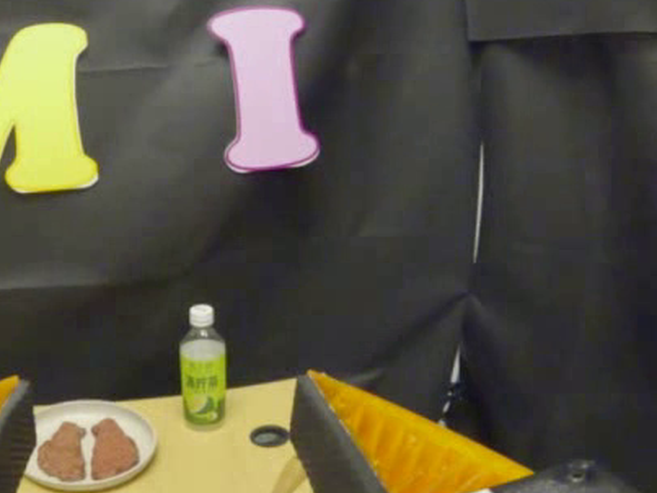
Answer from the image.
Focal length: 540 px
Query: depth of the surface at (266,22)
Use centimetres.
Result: Around 81 cm.
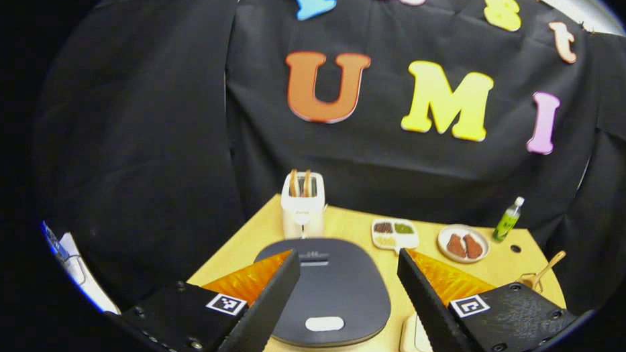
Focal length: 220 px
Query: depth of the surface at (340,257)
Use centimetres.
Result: Around 33 cm.
